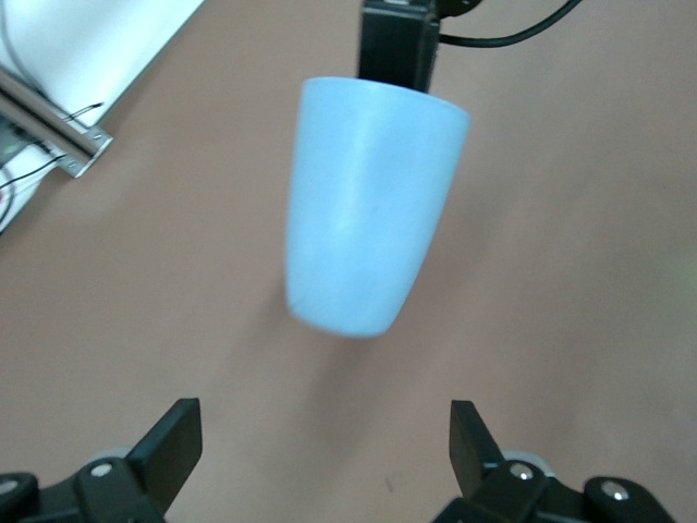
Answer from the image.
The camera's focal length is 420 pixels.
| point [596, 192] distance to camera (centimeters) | 66.2 |
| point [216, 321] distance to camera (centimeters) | 61.7 |
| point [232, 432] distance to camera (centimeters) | 59.3 |
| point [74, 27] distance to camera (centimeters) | 65.9 |
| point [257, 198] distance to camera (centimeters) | 64.8 |
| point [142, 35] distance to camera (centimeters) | 67.9 |
